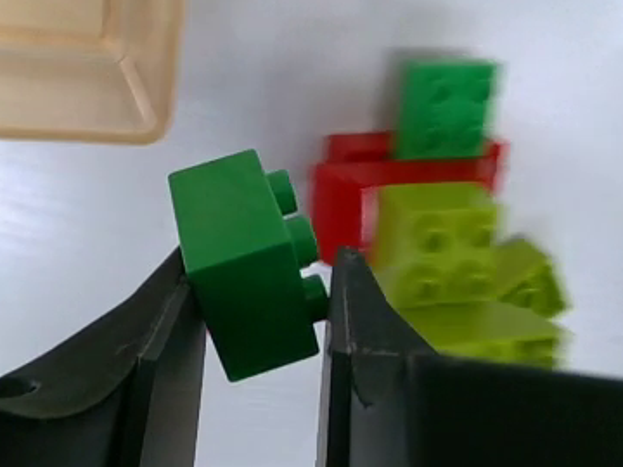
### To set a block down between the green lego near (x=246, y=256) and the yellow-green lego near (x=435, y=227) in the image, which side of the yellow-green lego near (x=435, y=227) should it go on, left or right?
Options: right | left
left

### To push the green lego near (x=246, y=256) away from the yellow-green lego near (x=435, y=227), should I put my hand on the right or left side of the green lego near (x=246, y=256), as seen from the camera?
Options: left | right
right

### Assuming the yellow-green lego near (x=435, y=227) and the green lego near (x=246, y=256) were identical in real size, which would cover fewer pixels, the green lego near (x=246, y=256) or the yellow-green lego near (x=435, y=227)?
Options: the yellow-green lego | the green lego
the yellow-green lego

